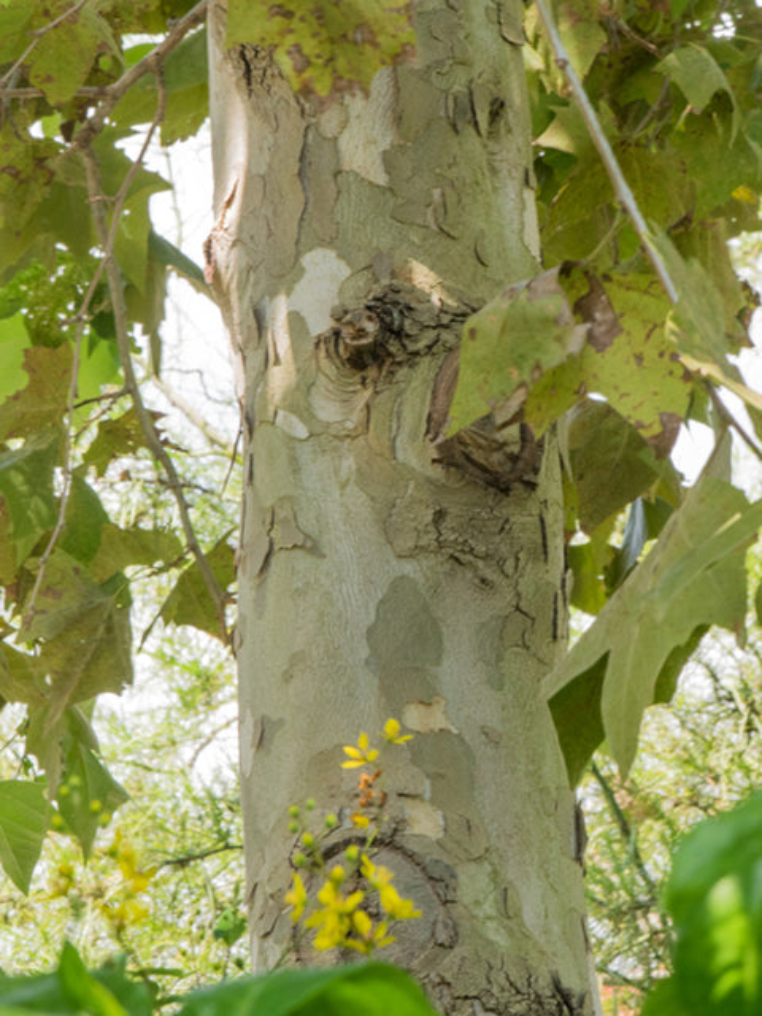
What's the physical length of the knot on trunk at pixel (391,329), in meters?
About 0.12 m
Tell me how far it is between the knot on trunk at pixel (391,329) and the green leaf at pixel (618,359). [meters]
About 0.25 m
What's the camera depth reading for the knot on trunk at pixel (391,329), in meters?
About 1.34 m
